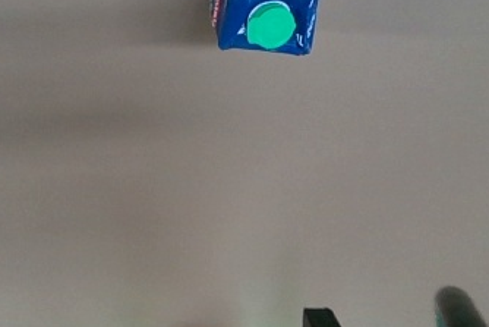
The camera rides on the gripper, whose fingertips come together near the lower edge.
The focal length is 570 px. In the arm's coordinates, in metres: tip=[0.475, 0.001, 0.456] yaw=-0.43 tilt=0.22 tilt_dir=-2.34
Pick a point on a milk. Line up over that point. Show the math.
Milk: at (270, 3)
Spot straight below the gripper: (191, 28)
Error right in the picture ≈ 0.061 m
Error up in the picture ≈ 0.054 m
Picture right, in the arm's axes = (cos(yaw), sin(yaw)) = (cos(-0.43), sin(-0.43)) = (0.909, -0.417)
Picture up, in the arm's axes = (-sin(yaw), cos(yaw)) = (0.417, 0.909)
Move = error right * picture right + error up * picture up = 0.061 * (0.909, -0.417) + 0.054 * (0.417, 0.909) = (0.078, 0.024) m
Goal = tip + move = (0.475, 0.001) + (0.078, 0.024) = (0.553, 0.025) m
Length of the move = sqrt(0.078^2 + 0.024^2) = 0.082 m
Lined up already (within 0.02 m)? 0.082 >= 0.02, so no
